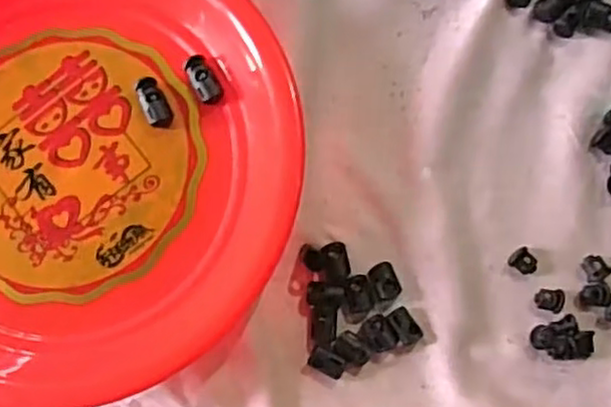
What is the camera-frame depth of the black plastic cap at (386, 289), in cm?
37.5
